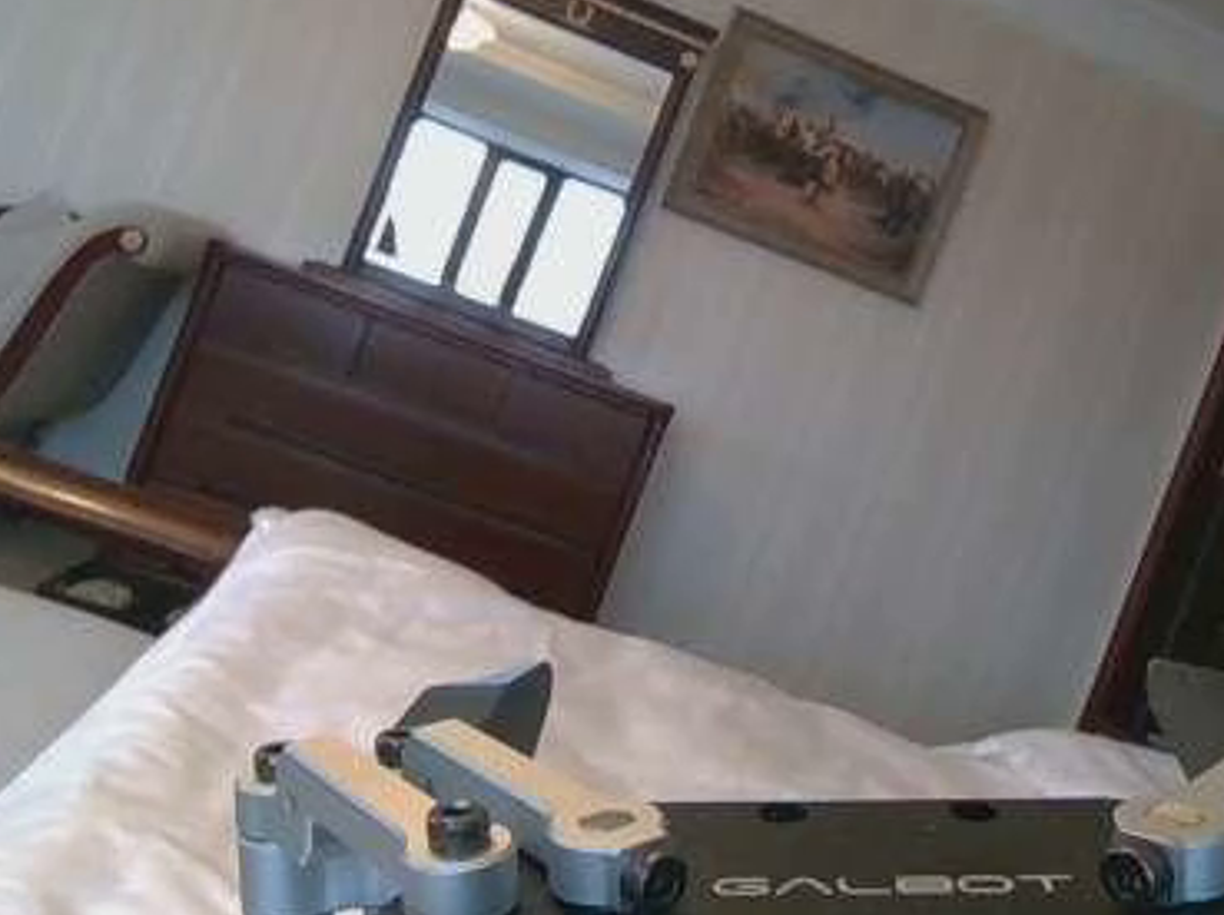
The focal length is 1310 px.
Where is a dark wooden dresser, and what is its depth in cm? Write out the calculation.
Location: (316, 389)
Edge pixels: (174, 359), (634, 500)
Span in the image = sqrt((634 - 174)**2 + (500 - 359)**2) = 481 px
Real span ~ 113.1 cm
Depth = focal length * real span / span in the image = 1310 * 113.1 / 481 = 308.0 cm
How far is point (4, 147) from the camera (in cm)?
337.9
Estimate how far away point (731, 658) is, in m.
3.808
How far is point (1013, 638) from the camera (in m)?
3.971
